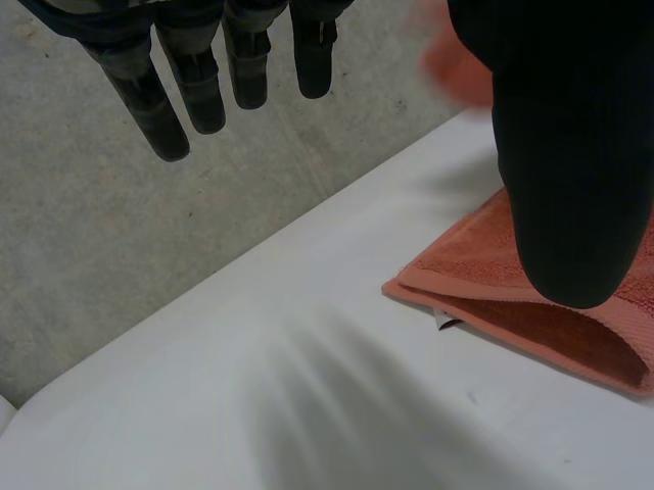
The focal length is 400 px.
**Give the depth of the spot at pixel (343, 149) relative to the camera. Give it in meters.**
Approximately 0.708 meters.

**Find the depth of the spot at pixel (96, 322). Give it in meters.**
Approximately 0.604 meters.

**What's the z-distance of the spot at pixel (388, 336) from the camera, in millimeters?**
Approximately 302 millimeters.

